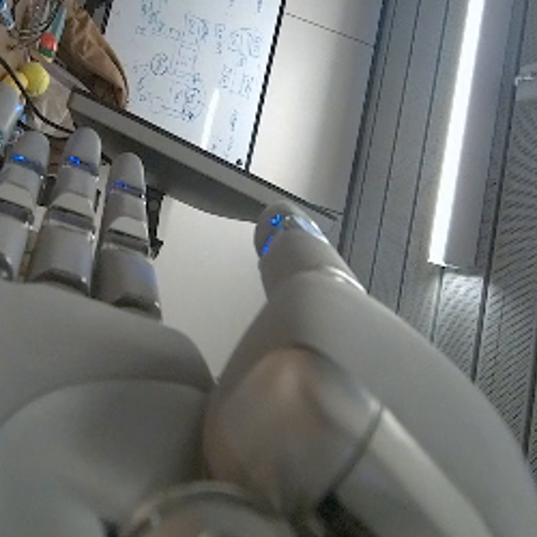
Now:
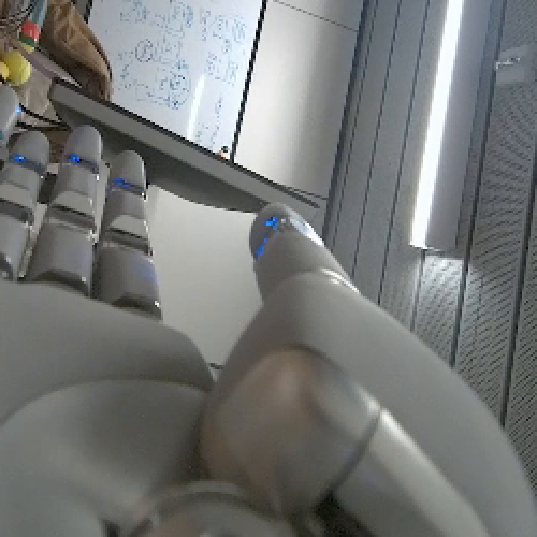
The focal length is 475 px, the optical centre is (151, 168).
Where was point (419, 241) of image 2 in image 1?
[438, 258]
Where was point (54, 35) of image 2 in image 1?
[72, 47]
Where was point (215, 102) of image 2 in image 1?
[230, 114]
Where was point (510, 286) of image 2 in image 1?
[533, 302]
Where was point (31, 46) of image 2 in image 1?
[49, 57]
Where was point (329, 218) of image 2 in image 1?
[345, 236]
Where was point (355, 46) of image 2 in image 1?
[371, 60]
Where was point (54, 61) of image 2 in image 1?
[71, 72]
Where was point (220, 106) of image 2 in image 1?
[234, 119]
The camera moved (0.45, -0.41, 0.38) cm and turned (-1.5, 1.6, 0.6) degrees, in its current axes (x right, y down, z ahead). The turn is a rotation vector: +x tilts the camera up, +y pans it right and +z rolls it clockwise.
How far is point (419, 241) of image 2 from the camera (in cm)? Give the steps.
Match in image 1: (438, 258)
Lens distortion: small, but non-square pixels can throw off triangulation
Estimated depth ≈ 169.7 cm
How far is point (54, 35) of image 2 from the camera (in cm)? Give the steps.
Match in image 1: (72, 47)
Lens distortion: small, but non-square pixels can throw off triangulation
Estimated depth ≈ 125.5 cm
